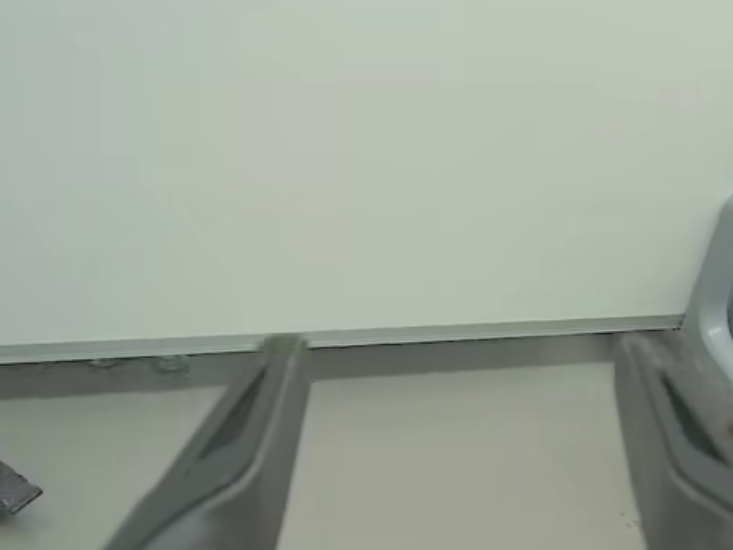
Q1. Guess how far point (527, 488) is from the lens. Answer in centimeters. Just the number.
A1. 71.6

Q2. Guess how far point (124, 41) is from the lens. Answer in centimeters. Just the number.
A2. 60.2

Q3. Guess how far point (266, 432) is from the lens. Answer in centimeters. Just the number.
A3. 9.1

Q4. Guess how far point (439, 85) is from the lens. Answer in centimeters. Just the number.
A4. 66.4

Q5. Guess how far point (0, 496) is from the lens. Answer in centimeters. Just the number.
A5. 62.0

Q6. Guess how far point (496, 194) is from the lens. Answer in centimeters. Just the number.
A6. 73.1

